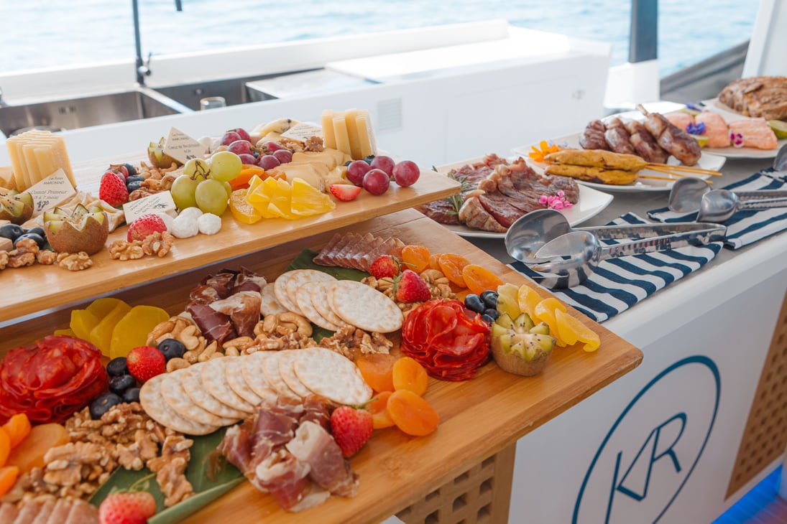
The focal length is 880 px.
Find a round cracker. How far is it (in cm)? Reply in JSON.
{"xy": [166, 410], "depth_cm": 68.4}
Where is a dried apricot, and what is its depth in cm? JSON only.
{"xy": [412, 413], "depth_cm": 67.7}
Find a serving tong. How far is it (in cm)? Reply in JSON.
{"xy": [587, 248], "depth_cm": 90.9}
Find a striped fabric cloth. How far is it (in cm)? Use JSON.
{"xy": [629, 277], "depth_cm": 92.6}
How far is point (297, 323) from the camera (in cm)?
78.4
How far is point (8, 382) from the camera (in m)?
0.676
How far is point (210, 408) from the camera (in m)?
0.683
